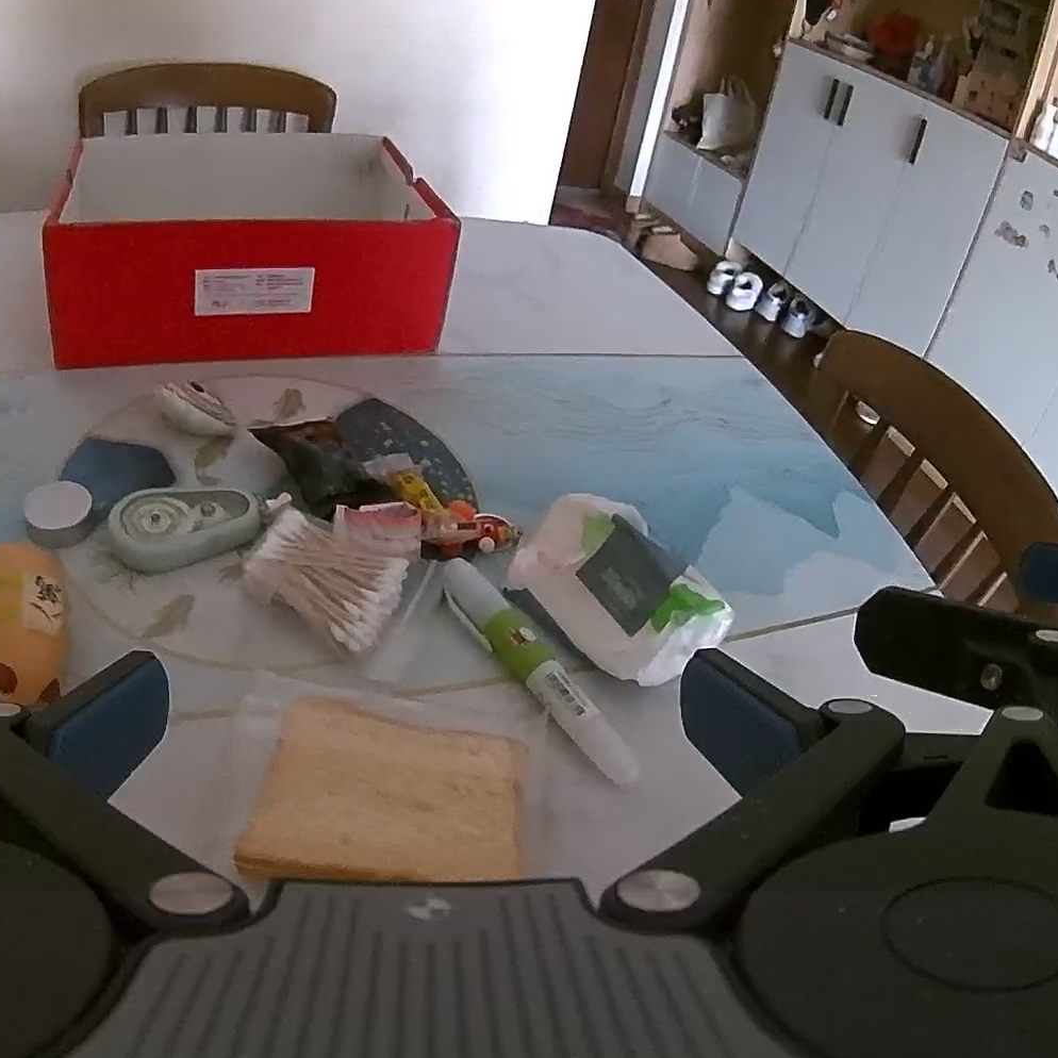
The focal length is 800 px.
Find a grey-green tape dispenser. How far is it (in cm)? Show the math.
Pixel: (185, 527)
Edges: (106, 530), (261, 530)
Apparent size = 261 - 106 = 155 px
Physical size ≈ 8.1 cm
Depth = focal length · physical size / apparent size = 800 · 8.1 / 155 = 41.8 cm
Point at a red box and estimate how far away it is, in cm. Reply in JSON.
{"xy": [249, 291], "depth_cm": 51.4}
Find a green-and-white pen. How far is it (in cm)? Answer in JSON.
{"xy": [528, 664], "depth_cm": 35.5}
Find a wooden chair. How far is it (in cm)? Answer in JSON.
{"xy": [207, 94], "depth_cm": 125.0}
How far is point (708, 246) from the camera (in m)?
2.850
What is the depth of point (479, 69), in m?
1.378
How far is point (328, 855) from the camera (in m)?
0.257
